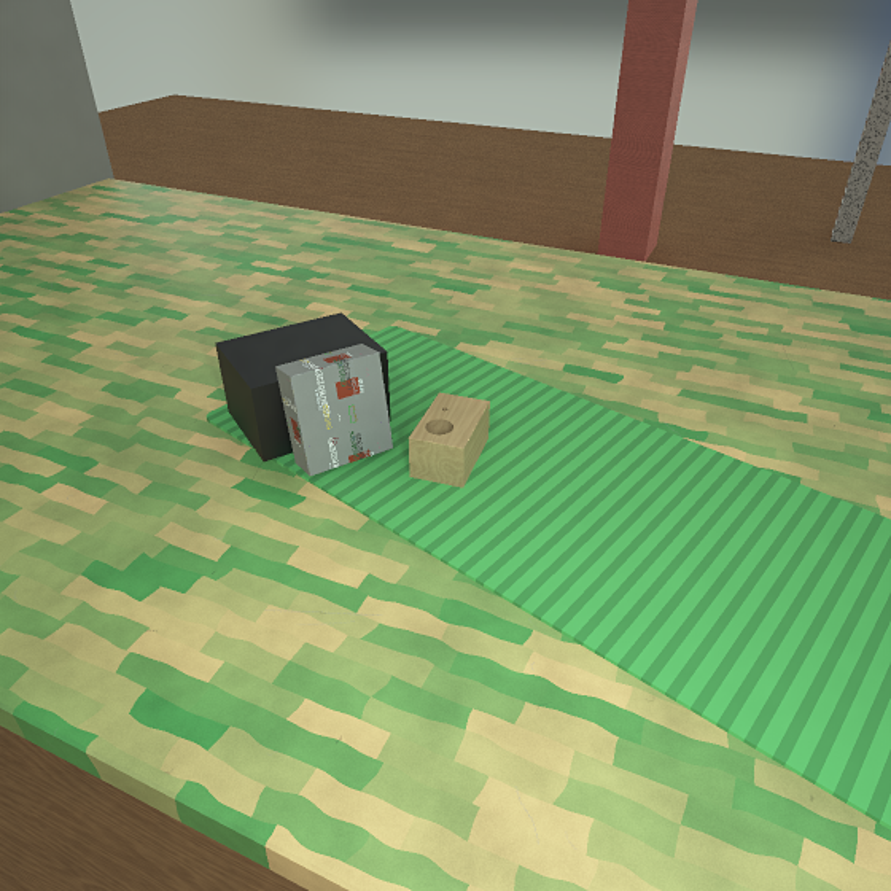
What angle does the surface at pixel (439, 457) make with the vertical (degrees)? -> 0
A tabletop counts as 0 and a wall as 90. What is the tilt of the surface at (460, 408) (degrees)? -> 0
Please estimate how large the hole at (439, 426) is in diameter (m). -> 0.02
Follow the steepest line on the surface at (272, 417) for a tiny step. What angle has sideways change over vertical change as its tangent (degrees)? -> 0
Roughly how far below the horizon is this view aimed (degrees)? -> 35
